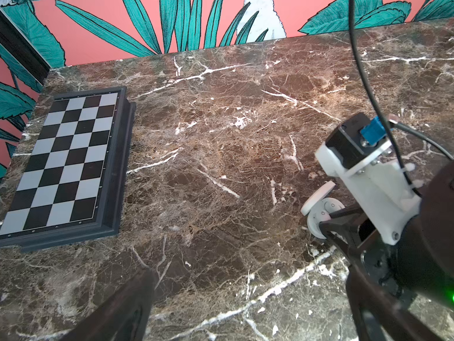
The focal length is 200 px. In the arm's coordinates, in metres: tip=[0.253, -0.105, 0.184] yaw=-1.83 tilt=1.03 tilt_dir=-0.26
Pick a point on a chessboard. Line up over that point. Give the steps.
Chessboard: pixel (66, 205)
Where the gripper would land: (244, 292)
Offset right in the picture ≈ -0.235 m
Offset up in the picture ≈ 0.092 m
Picture right, in the arm's axes = (cos(yaw), sin(yaw)) = (cos(-1.83), sin(-1.83)) = (-0.256, -0.967)
Picture up, in the arm's axes = (-sin(yaw), cos(yaw)) = (0.967, -0.256)
Move = offset right * picture right + offset up * picture up = -0.235 * (-0.256, -0.967) + 0.092 * (0.967, -0.256) = (0.149, 0.204) m
Goal = tip + move = (0.253, -0.105) + (0.149, 0.204) = (0.402, 0.099) m
Distance to move = sqrt(0.149^2 + 0.204^2) = 0.253 m
Lined up before the move (within 0.02 m)? 0.253 >= 0.02, so no
